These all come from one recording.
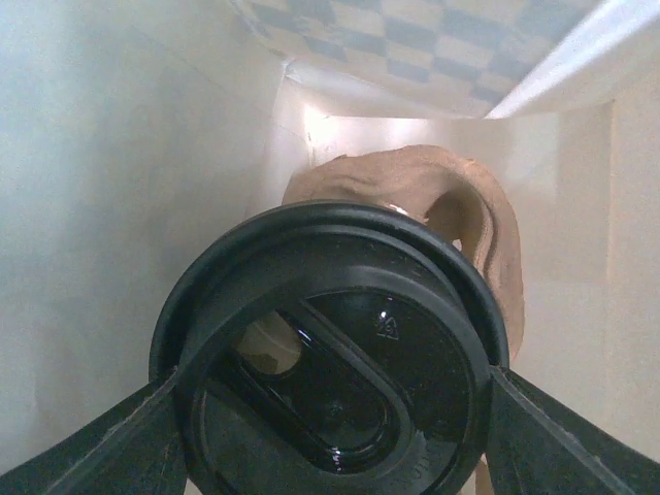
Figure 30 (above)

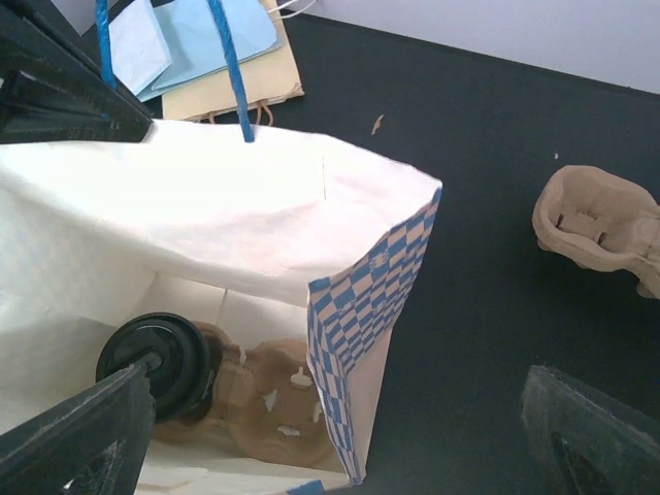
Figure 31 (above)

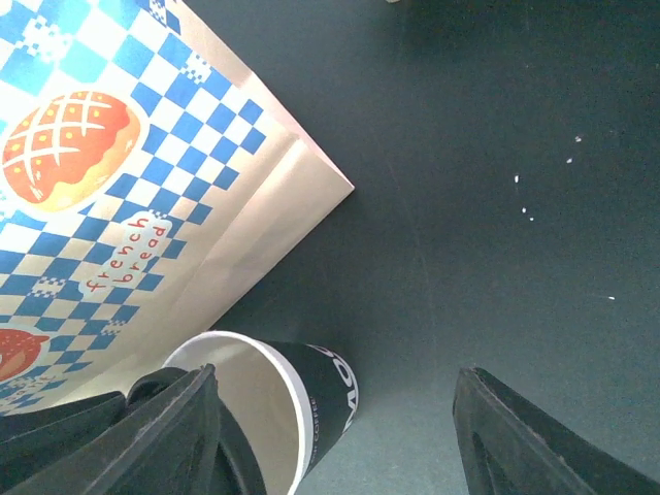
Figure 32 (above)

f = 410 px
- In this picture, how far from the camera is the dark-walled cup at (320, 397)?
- Close to 196 millimeters.
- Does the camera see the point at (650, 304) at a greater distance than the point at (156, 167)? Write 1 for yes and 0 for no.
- 1
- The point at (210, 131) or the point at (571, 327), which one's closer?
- That would be the point at (210, 131).
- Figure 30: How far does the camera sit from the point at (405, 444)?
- About 96 millimeters.
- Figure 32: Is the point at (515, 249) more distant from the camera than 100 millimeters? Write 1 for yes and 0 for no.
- 1
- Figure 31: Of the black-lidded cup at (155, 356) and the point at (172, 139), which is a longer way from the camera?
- The black-lidded cup at (155, 356) is further away.
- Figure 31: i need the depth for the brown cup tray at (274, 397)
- Its depth is about 409 millimeters.
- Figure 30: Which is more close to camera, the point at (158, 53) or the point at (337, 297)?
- The point at (337, 297), it seems.
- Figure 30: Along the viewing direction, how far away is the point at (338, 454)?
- I'd say 99 millimeters.
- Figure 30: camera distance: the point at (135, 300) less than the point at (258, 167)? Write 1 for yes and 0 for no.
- 1
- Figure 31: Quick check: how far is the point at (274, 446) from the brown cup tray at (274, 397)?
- That's roughly 62 millimeters.
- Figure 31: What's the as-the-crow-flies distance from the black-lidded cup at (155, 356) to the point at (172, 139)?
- approx 186 millimeters
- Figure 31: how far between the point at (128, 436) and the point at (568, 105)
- I get 653 millimeters.
